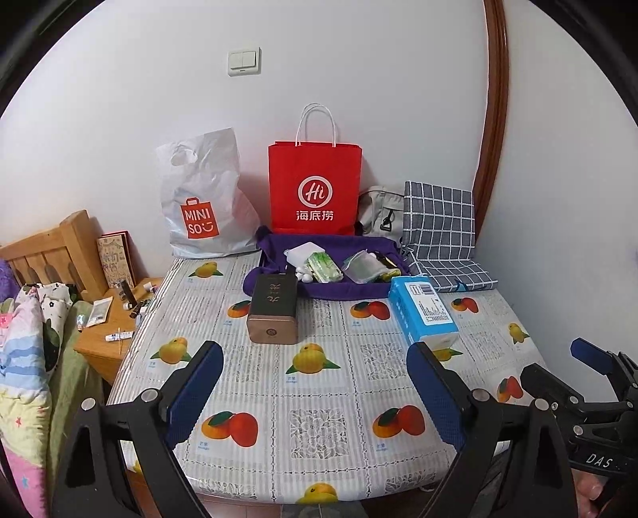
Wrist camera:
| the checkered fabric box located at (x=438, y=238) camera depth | 617 mm |
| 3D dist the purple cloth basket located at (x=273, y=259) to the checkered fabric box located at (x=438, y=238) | 451 mm |
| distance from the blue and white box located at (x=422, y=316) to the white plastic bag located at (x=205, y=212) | 492 mm |
